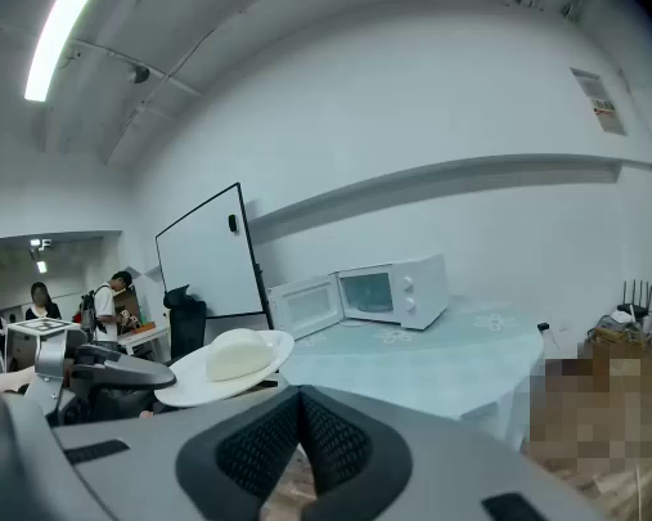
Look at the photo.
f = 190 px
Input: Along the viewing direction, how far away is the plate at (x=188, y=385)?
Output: 5.9 inches
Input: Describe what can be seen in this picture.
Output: A white microwave with its door open stands on a table with a pale cover, in a room with white walls. To its left are a whiteboard and a white disc-like object with a domed top, near a robot arm. Two people can be seen in the background on the left, and grey and black gripper parts fill the bottom of the view.
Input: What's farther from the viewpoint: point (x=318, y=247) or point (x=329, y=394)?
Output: Point (x=318, y=247)
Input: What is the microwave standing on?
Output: A table with a pale cover
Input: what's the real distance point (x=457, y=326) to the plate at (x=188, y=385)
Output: 31.6 inches
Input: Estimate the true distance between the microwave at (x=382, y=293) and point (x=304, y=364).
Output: 18.6 inches
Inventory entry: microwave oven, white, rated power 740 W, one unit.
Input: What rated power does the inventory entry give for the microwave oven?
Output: 740 W
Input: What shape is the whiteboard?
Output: Rectangular
